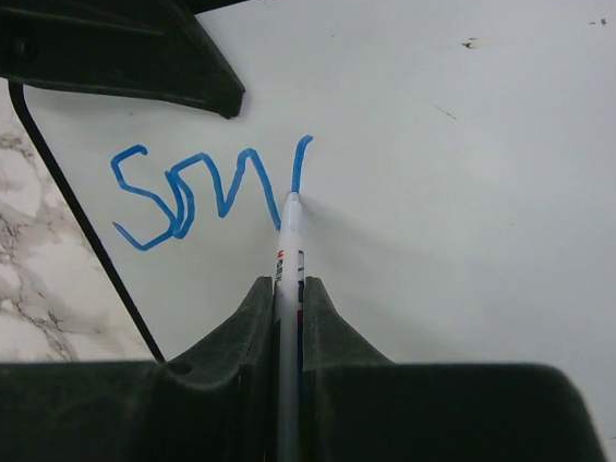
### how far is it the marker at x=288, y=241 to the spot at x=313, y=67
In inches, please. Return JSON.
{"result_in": 2.5}

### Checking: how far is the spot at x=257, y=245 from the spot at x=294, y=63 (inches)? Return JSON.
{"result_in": 3.3}

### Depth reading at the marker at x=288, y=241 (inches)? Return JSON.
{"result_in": 6.1}

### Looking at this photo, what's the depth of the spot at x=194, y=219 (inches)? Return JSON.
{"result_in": 7.8}

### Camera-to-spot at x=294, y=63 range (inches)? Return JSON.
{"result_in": 6.2}

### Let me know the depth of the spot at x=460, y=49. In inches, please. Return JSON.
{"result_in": 5.8}

